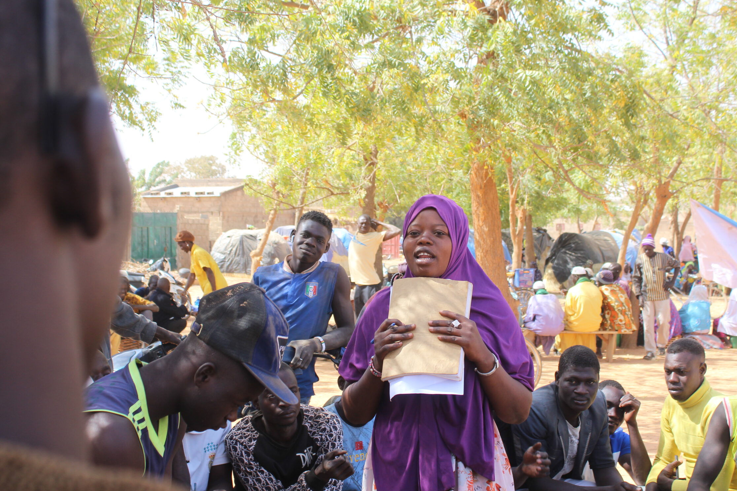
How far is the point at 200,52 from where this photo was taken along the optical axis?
654 cm

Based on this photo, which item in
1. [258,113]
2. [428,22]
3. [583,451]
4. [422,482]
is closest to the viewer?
[422,482]

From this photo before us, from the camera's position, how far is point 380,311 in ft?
8.18

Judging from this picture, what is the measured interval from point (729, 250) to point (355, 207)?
47.3ft

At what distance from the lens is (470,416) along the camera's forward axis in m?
2.28

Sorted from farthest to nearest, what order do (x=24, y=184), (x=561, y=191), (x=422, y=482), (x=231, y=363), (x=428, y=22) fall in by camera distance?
(x=561, y=191) → (x=428, y=22) → (x=422, y=482) → (x=231, y=363) → (x=24, y=184)

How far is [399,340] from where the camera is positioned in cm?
213

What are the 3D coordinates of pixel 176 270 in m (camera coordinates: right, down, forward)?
(-7.31, 0.95, 22.87)

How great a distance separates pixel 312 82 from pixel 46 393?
6.48 metres

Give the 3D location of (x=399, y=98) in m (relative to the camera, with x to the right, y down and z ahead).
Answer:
(0.33, -1.60, 6.56)

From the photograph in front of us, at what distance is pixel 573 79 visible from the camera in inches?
265

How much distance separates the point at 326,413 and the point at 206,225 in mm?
21045

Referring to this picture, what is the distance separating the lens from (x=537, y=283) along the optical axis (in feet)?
30.7

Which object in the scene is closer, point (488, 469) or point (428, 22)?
point (488, 469)

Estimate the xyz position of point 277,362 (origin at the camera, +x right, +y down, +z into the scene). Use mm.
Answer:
(-299, 385, 1990)

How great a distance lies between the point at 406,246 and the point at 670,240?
32.6 metres

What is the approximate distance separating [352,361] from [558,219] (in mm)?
40844

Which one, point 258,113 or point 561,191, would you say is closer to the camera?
point 258,113

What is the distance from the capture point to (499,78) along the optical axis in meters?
6.61

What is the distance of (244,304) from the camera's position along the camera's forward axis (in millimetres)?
1927

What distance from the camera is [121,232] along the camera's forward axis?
54cm

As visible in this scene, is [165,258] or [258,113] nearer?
[258,113]

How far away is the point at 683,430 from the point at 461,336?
8.85ft
